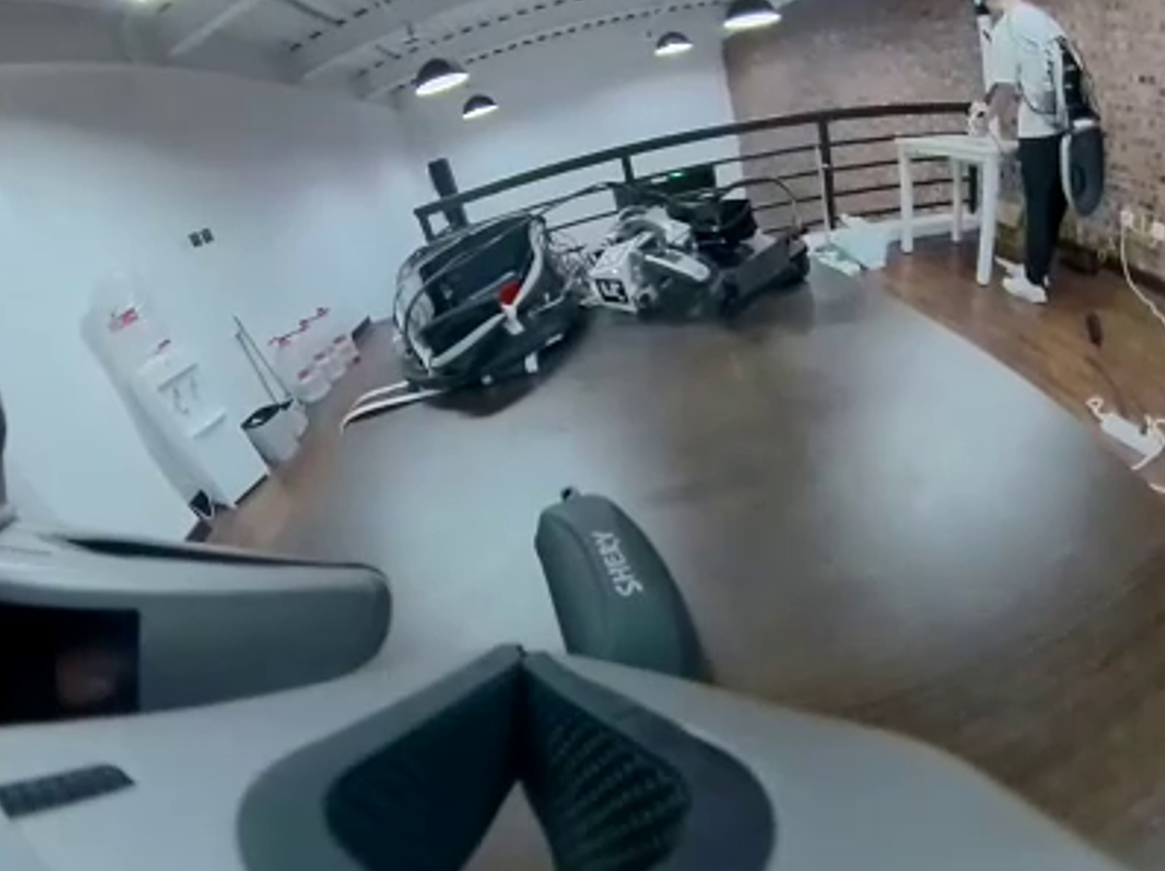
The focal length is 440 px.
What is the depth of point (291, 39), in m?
3.090
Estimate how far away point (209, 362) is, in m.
2.359
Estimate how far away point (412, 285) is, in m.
0.794
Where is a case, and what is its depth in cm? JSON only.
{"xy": [614, 582], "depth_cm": 22.1}
